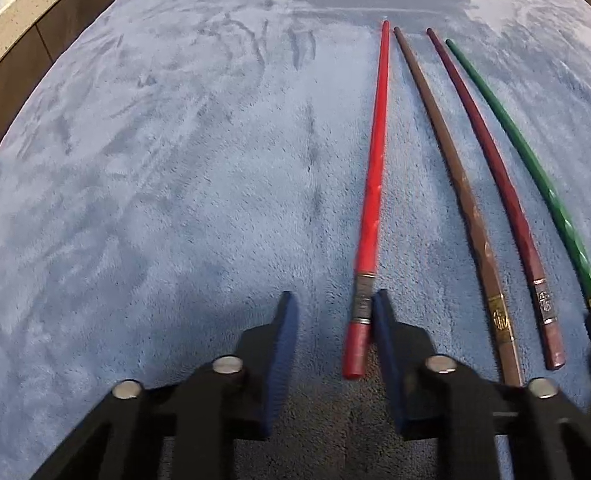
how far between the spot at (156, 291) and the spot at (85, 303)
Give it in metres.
0.038m
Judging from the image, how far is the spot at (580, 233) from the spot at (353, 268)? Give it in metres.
0.122m
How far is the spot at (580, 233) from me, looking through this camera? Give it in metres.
0.130m
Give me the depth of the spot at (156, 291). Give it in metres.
0.132m
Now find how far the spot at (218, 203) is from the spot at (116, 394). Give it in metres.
0.097m
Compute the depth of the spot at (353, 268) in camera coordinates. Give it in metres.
0.133m
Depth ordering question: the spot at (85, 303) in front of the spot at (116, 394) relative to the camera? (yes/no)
no
